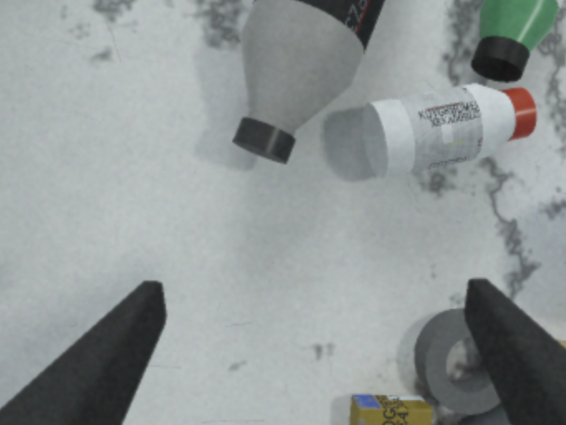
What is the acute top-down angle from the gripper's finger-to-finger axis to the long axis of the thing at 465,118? 12°.
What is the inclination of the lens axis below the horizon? 86°.
